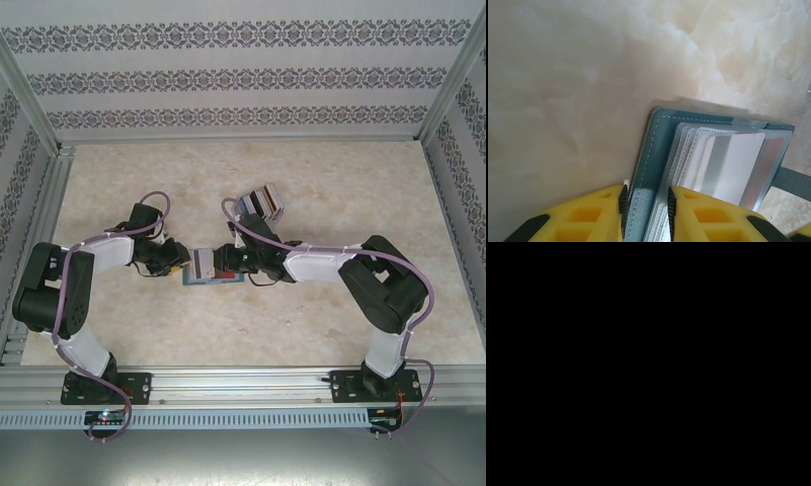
1. Does the gap between the lens and the surface at (738,28) exceed 9 inches? (yes/no)
no
2. Does the gap between the lens and the surface at (569,216) exceed 4 inches? (yes/no)
no
3. Does the gap between the lens and the card holder at (650,146) exceed 1.4 inches? (yes/no)
yes
4. Does the gap between the lens and the surface at (784,221) exceed 20 inches? (yes/no)
no
5. Does the gap between the lens and the surface at (694,34) exceed 2 inches? (yes/no)
yes
6. Does the gap between the lens and the surface at (566,177) exceed 5 inches? (yes/no)
no
7. Report the depth difference of the surface at (767,105) with respect to the surface at (694,8). (in inches) Just the number.
2.4
8. Give the 3D distance separating the surface at (738,28) and the surface at (694,8). (in inches) Just the number.
1.2
